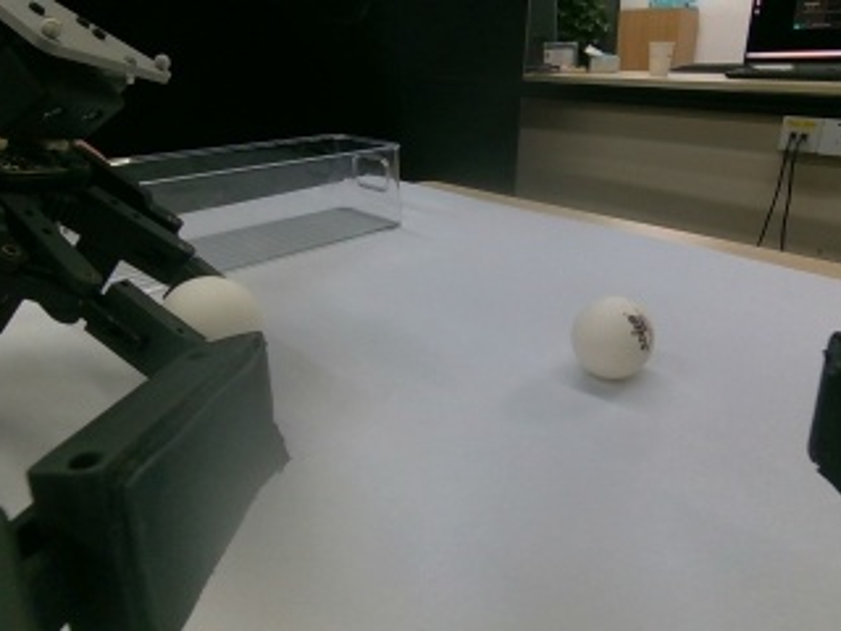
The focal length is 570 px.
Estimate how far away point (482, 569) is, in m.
0.18
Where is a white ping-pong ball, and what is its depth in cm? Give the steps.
Location: (613, 335)
Endpoints: (574, 337), (653, 337)
Apparent size = 653 - 574 = 79 px
Actual size ~ 3.6 cm
Distance from the camera = focal length * actual size / apparent size = 570 * 3.6 / 79 = 26.0 cm
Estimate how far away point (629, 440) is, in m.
0.24
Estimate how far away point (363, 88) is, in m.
0.99
